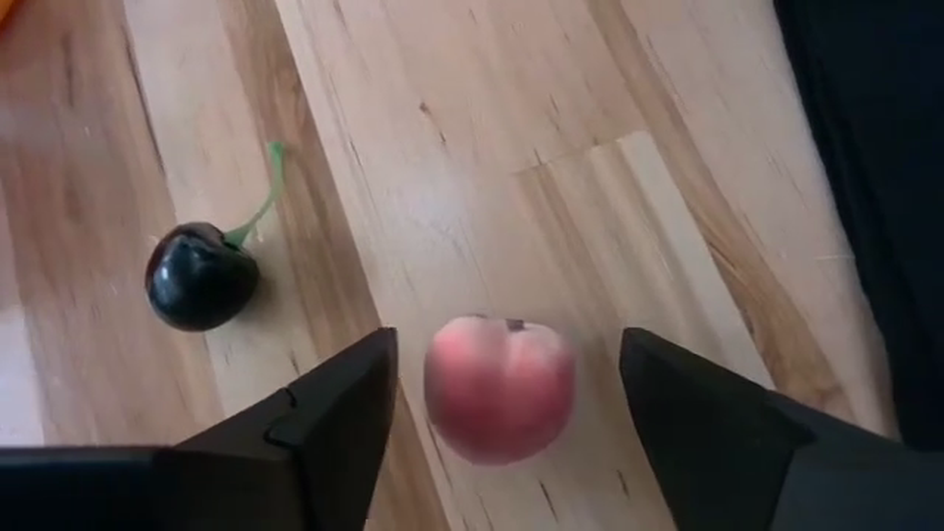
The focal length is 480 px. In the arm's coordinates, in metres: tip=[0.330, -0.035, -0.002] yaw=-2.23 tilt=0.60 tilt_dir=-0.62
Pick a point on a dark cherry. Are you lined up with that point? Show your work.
Dark cherry: pixel (199, 278)
Where the gripper would land if lowered straight down: (519, 352)
Gap right in the image ~ -0.071 m
Gap up in the image ~ 0.015 m
Image right, in the arm's axes = (cos(yaw), sin(yaw)) = (cos(-2.23), sin(-2.23)) = (-0.612, -0.790)
Image up, in the arm's axes = (-sin(yaw), cos(yaw)) = (0.790, -0.612)
Move = gap right * image right + gap up * image up = -0.071 * (-0.612, -0.790) + 0.015 * (0.790, -0.612) = (0.055, 0.047) m
New position = tip + move = (0.330, -0.035) + (0.055, 0.047) = (0.385, 0.012) m
Length of the move = sqrt(0.055**2 + 0.047**2) = 0.072 m
Lined up (within 0.02 m)? 0.072 >= 0.02, so no
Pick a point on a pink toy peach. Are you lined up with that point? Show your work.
Pink toy peach: pixel (499, 387)
Where the gripper would land if lowered straight down: (519, 352)
Gap right in the image ~ -0.005 m
Gap up in the image ~ -0.008 m
Image right, in the arm's axes = (cos(yaw), sin(yaw)) = (cos(-2.23), sin(-2.23)) = (-0.612, -0.790)
Image up, in the arm's axes = (-sin(yaw), cos(yaw)) = (0.790, -0.612)
Move = gap right * image right + gap up * image up = -0.005 * (-0.612, -0.790) + (-0.008) * (0.790, -0.612) = (-0.003, 0.009) m
New position = tip + move = (0.330, -0.035) + (-0.003, 0.009) = (0.327, -0.026) m
Length of the move = sqrt((-0.003)**2 + 0.009**2) = 0.009 m
Lined up (within 0.02 m)? 0.009 < 0.02, so yes
